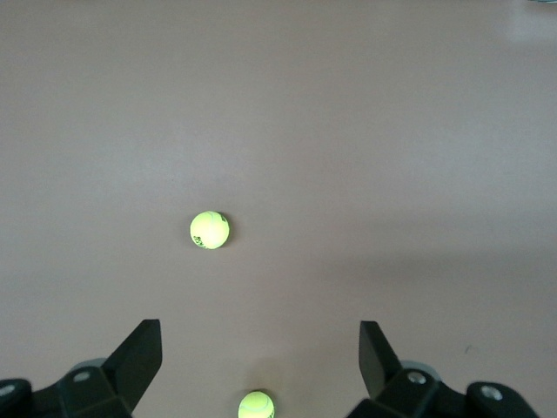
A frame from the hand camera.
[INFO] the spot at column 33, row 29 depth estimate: 61.8 cm
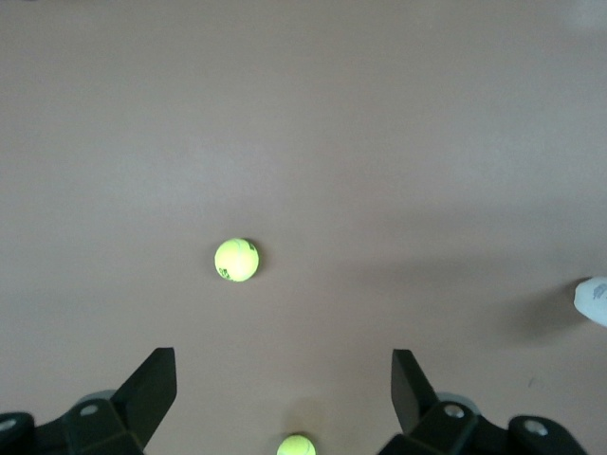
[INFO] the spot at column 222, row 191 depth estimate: 60.8 cm
